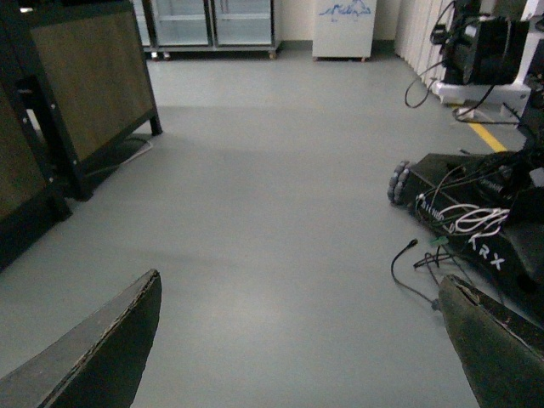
The distance between the lens and the spot at (233, 314) is 0.766 meters.
Measured from the camera, the spot at (395, 292) sits behind the spot at (469, 317) by 0.729 meters.
Of the spot at (449, 230) and the spot at (456, 322), nearest the camera position is the spot at (456, 322).
The depth of the spot at (99, 395) is 0.070 meters.
Along the camera's viewing axis, the spot at (139, 291) is 0.086 meters out.
A straight line from the spot at (456, 322) to the spot at (449, 230) would be 0.874 meters long.
The segment joining the spot at (395, 292) and the spot at (139, 291) has a length of 0.822 meters.
The spot at (99, 395) lies at a distance from the spot at (469, 317) of about 0.088 meters.
